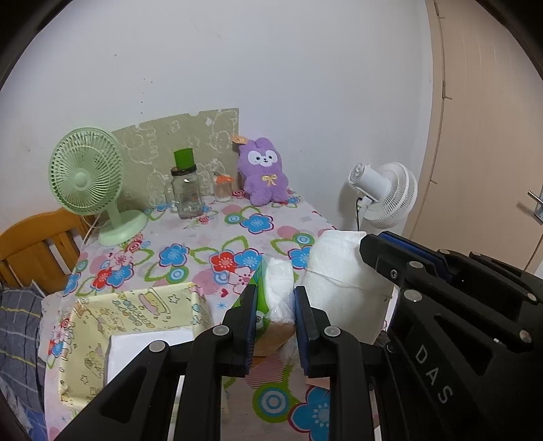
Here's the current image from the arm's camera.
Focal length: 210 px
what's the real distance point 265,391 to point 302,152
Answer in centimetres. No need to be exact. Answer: 73
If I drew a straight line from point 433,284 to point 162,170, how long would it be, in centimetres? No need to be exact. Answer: 69
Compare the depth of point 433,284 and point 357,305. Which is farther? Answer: point 357,305
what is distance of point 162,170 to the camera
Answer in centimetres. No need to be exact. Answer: 57
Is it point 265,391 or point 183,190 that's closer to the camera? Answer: point 265,391
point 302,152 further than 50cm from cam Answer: Yes
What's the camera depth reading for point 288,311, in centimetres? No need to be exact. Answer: 10
